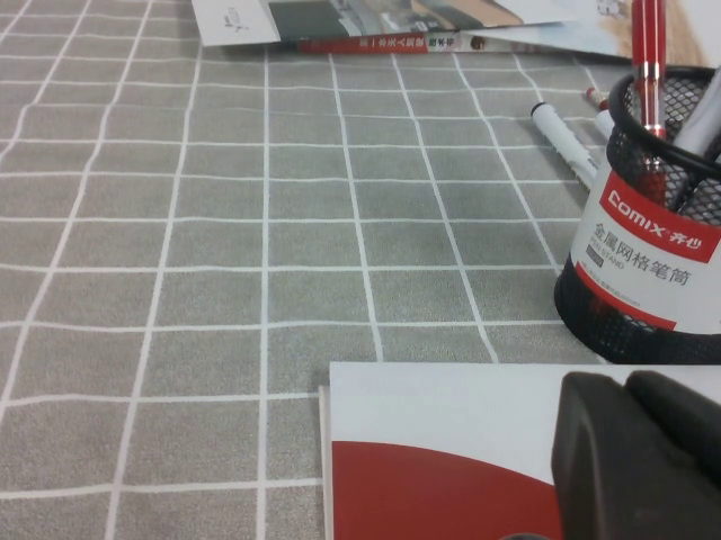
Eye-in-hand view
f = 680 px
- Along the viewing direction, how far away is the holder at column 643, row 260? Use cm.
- 26.2 centimetres
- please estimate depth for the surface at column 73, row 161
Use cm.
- 38.6 centimetres
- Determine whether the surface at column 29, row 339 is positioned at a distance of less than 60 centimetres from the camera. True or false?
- true
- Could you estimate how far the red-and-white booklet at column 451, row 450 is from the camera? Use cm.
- 24.9 centimetres
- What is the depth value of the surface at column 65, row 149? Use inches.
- 15.6 inches
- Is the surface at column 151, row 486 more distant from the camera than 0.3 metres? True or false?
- false
